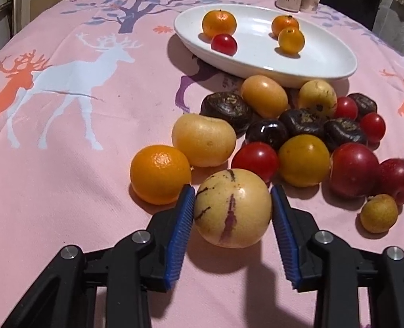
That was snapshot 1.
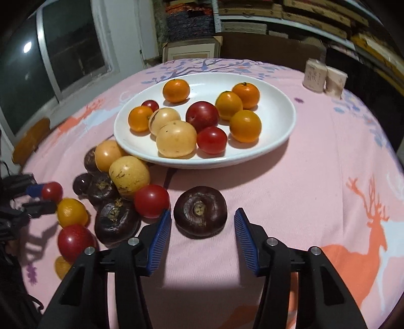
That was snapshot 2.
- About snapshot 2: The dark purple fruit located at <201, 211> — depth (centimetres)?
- around 11.1 cm
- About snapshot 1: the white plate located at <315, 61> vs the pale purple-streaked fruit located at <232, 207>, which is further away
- the white plate
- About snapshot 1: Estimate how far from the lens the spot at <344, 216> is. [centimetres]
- around 14.9 cm
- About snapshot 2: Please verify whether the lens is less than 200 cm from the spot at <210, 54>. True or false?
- true
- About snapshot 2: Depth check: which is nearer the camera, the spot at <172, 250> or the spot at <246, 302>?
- the spot at <246, 302>
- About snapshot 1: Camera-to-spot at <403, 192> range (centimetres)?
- around 13.5 cm
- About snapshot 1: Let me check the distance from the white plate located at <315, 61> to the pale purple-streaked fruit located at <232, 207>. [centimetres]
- around 29.0 cm
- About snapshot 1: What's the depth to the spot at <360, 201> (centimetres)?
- around 15.7 cm
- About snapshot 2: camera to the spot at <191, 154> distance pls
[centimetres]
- around 16.6 cm
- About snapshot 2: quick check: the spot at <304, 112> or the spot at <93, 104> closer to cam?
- the spot at <304, 112>
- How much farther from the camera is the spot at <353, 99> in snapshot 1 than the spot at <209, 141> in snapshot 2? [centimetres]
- 7.3 cm
